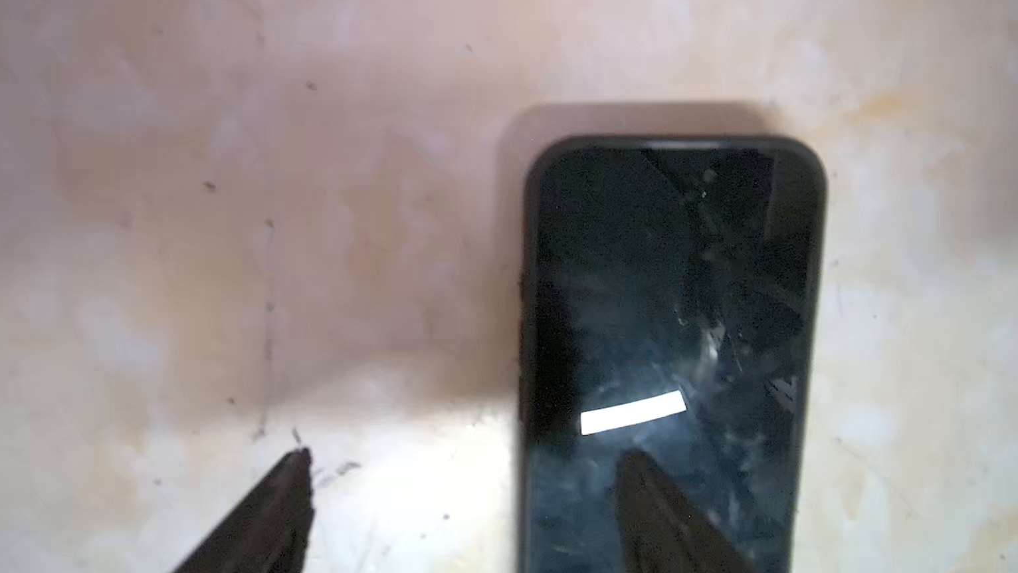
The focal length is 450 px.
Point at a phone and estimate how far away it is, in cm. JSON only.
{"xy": [674, 231], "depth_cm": 11.1}
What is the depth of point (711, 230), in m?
0.111
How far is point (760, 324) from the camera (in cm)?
11.6
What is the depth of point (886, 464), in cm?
13.1
